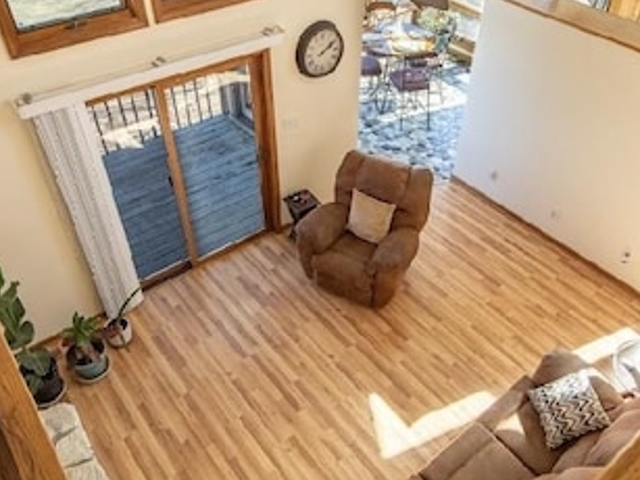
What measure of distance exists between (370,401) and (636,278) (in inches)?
98.4

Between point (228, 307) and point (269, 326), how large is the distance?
42 cm

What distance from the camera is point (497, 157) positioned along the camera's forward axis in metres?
5.72

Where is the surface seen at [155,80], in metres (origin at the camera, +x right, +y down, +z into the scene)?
(-1.08, -1.06, 4.08)

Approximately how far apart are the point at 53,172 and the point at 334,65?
2313 millimetres

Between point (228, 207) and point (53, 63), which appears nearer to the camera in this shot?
point (53, 63)

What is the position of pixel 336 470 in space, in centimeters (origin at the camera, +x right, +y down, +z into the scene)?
(11, 148, 394)

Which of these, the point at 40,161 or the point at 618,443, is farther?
the point at 40,161

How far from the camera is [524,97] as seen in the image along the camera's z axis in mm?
5169

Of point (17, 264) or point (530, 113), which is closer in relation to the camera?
point (17, 264)

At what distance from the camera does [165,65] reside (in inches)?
159

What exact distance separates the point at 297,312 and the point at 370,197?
1101 mm

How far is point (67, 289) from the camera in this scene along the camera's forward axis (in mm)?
4613

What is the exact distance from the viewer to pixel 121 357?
4.66m

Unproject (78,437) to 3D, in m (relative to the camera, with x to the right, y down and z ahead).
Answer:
(-1.55, 1.26, 4.01)

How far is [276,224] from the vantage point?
5670 millimetres

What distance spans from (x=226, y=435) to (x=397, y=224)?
205 centimetres

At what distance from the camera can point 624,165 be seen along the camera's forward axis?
470 centimetres

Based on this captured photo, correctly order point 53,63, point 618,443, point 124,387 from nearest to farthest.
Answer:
1. point 618,443
2. point 53,63
3. point 124,387

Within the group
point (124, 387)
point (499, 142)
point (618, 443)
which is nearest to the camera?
point (618, 443)

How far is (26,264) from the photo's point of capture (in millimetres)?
4296

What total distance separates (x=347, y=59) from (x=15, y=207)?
2747 millimetres

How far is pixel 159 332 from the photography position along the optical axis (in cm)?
484
